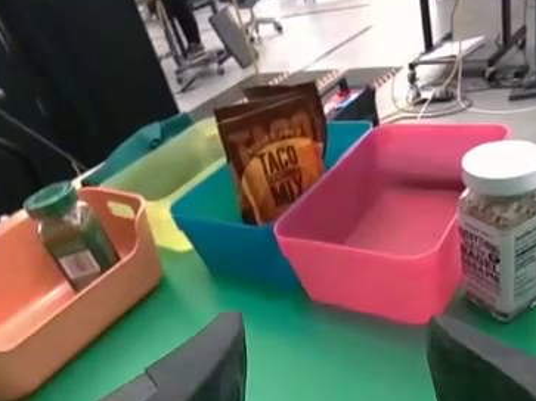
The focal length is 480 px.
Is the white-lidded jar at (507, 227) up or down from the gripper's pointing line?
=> down
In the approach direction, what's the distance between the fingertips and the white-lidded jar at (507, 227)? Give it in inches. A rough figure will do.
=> 6 in
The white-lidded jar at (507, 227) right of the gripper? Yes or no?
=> yes
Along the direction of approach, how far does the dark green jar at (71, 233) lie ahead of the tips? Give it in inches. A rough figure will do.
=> 12 in
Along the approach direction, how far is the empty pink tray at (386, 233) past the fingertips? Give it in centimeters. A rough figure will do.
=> 31 cm
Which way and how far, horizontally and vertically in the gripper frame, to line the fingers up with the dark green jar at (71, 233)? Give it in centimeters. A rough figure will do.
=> left by 21 cm, down by 8 cm
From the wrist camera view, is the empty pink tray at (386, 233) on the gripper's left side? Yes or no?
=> no
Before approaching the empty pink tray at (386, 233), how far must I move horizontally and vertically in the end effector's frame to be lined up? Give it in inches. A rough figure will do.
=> right by 3 in, down by 3 in
